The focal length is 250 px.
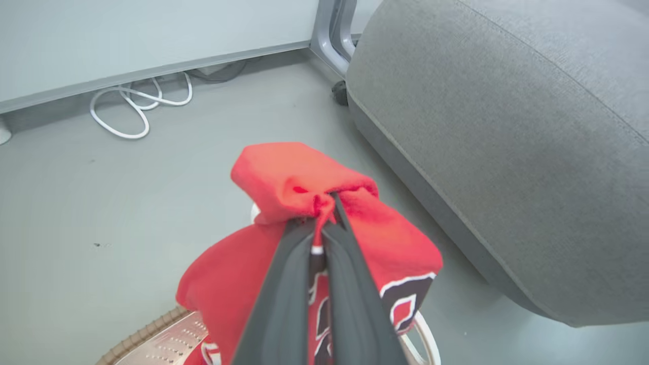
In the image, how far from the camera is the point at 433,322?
405mm

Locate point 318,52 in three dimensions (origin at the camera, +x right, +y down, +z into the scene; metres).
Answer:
(-0.016, -0.331, 0.667)

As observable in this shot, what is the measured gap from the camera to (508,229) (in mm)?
331

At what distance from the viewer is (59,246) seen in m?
0.347

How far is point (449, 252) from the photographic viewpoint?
486 mm

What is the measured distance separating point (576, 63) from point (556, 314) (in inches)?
12.64

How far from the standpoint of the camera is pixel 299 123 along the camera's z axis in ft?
1.953

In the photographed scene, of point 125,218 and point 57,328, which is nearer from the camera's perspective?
point 57,328

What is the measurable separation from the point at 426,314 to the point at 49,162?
2.291 ft

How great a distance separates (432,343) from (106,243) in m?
0.458

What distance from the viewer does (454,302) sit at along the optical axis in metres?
0.433

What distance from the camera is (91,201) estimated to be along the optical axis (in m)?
0.391

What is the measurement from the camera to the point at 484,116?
12.30 inches

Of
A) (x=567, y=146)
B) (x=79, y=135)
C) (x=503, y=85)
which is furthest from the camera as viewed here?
(x=79, y=135)

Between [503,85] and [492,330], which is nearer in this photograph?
[503,85]

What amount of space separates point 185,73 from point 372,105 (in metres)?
0.447

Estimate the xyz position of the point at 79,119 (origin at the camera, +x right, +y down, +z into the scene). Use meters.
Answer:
(-0.480, -0.110, 0.466)

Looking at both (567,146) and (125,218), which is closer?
(567,146)

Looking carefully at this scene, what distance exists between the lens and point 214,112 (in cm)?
55.2

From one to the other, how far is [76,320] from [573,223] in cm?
62.5

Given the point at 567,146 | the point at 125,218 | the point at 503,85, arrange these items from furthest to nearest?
1. the point at 125,218
2. the point at 503,85
3. the point at 567,146

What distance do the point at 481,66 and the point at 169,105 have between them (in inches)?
22.93

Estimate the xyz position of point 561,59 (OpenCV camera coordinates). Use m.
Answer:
(0.262, -0.128, 0.261)
